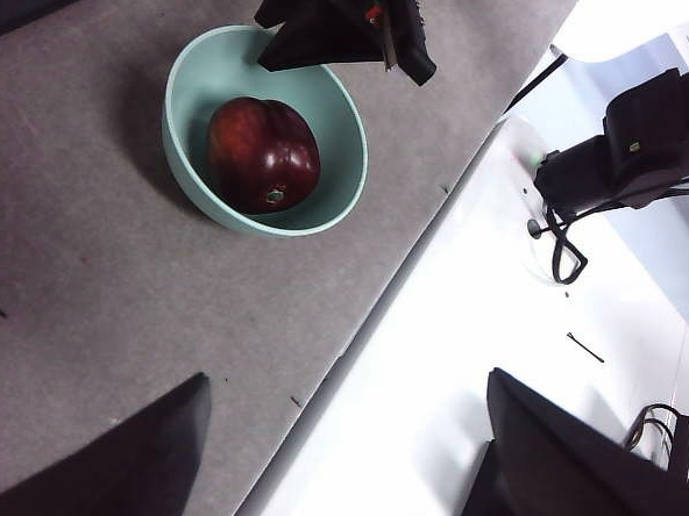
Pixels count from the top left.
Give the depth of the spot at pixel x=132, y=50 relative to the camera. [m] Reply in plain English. Measured from the camera, the spot at pixel x=132, y=50 is 0.310 m away.
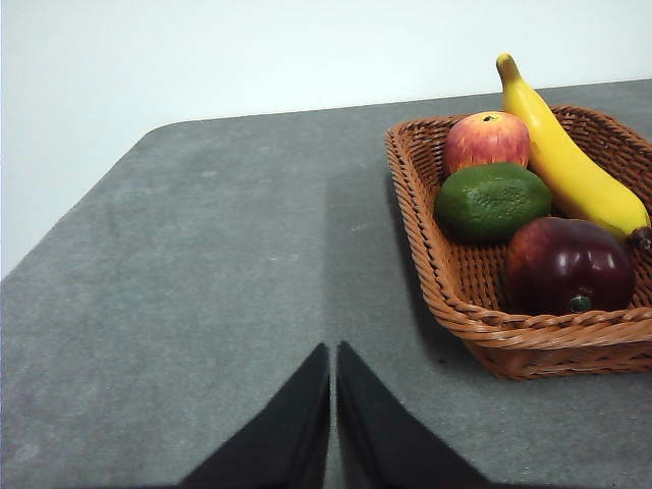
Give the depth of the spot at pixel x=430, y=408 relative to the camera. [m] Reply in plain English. Measured from the camera, the spot at pixel x=430, y=408 is 0.242 m away.
